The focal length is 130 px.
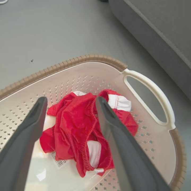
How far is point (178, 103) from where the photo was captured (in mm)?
419

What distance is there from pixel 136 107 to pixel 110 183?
0.148m

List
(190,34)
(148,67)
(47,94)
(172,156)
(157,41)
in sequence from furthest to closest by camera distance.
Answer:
(148,67), (157,41), (190,34), (47,94), (172,156)

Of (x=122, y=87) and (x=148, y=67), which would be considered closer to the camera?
(x=122, y=87)

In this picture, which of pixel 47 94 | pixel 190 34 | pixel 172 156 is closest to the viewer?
pixel 172 156

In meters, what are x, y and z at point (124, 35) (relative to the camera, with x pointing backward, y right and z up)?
(-0.468, 0.100, 0.212)

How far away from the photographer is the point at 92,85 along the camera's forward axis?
11.15 inches

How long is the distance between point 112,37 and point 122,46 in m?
0.044

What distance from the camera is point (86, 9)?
46.8 cm

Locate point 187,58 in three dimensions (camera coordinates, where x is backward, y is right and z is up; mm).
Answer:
(-315, 206, 83)

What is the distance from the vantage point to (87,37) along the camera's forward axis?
0.427 metres

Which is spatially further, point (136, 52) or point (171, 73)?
point (136, 52)

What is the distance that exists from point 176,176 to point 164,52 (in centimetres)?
29.2

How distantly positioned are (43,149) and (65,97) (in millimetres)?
114

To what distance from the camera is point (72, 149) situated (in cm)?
24.6

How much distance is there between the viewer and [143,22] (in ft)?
1.165

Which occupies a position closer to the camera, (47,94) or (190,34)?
(47,94)

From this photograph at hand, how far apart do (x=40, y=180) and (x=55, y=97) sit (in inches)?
6.87

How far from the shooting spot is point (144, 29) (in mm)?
365

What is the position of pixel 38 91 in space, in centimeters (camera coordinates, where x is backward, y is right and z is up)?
(-21.9, -10.1, 0.6)

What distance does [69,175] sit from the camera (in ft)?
0.882

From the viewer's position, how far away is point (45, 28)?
0.398 meters

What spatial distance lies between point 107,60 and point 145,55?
28.3cm
